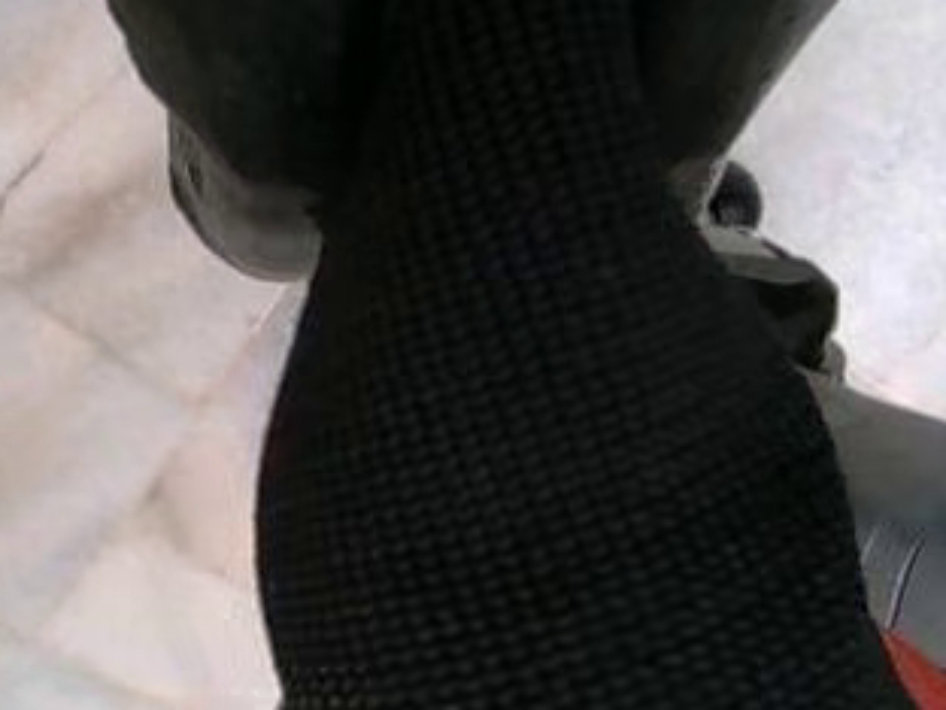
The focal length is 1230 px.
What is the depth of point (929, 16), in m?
0.85
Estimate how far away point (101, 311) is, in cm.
77.5
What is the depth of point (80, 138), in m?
0.75
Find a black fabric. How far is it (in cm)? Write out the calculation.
Position in the image: (583, 659)
Edge pixels: (264, 595), (803, 392)
Apparent span = √((803 - 264)² + (595 - 392)²) = 576 px
Actual span ≈ 2.8 cm
Depth = focal length × actual span / apparent span = 1230 × 2.8 / 576 = 6.0 cm
